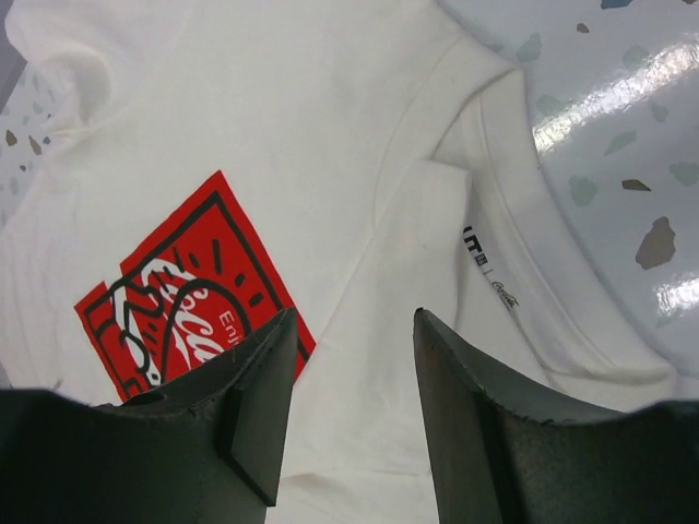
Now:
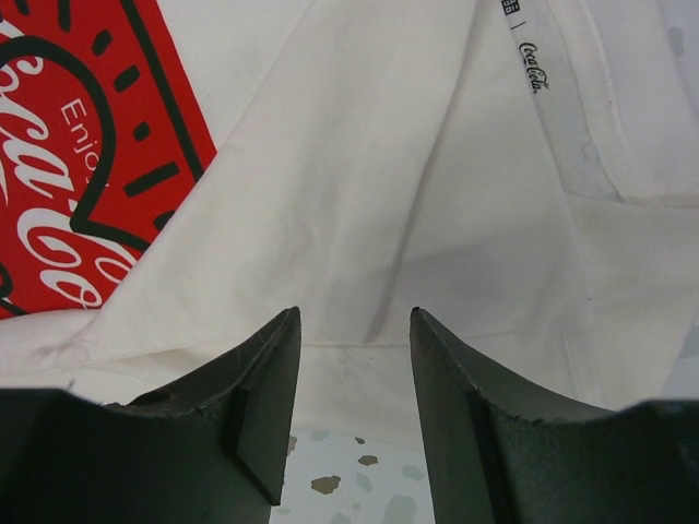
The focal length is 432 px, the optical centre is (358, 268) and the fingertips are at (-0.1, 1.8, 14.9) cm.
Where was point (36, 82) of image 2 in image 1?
[204, 303]
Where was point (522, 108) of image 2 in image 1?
[503, 319]
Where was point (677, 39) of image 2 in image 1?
[601, 276]
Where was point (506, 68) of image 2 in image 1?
[487, 295]
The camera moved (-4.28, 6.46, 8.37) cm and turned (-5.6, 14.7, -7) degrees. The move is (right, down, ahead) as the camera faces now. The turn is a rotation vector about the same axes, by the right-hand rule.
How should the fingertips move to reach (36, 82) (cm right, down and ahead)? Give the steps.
Same point in image 1: (204, 303)
Lens distortion: small
With the camera's turn undone = (204, 303) rotated by (5.6, -14.7, 7) degrees = (63, 233)
Disparity in y = 233 - 82 = 151 px
Pixels from centre = 233 - 268 = -35 px
Depth = (focal length × move down - pixels from centre × move ahead) / disparity = (432 × 6.46 - (-35) × 8.37) / 151 = (2790.72 - (-292.95)) / 151 = 3083.67 / 151 = 20.4 cm
Right of the camera ≈ -15.5 cm
Down from the camera ≈ -9.0 cm
From the fingertips = (right, down, depth) - fingertips = (-15.5, -9.0, 20.4) - (-0.1, 1.8, 14.9) = (-15.4, -10.8, 5.5) cm
Between the fingers? no
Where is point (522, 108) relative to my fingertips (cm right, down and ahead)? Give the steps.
Same point in image 1: (503, 319)
Lens distortion: small
With the camera's turn undone = (503, 319) rotated by (5.6, -14.7, 7) degrees = (382, 285)
Disparity in y = 285 - 108 = 177 px
Pixels from centre = 285 - 268 = 17 px
Depth = (focal length × move down - pixels from centre × move ahead) / disparity = (432 × 6.46 - 17 × 8.37) / 177 = (2790.72 - 142.29) / 177 = 2648.43 / 177 = 15.0 cm
Right of the camera = (x - centre x) × depth / focal length = (522 - 358) × 15.0 / 432 = 5.7 cm
Down from the camera = (y - centre y) × depth / focal length = (108 - 268) × 15.0 / 432 = -5.6 cm
From the fingertips = (right, down, depth) - fingertips = (5.7, -5.6, 15.0) - (-0.1, 1.8, 14.9) = (5.8, -7.4, 0.1) cm
Between the fingers? no
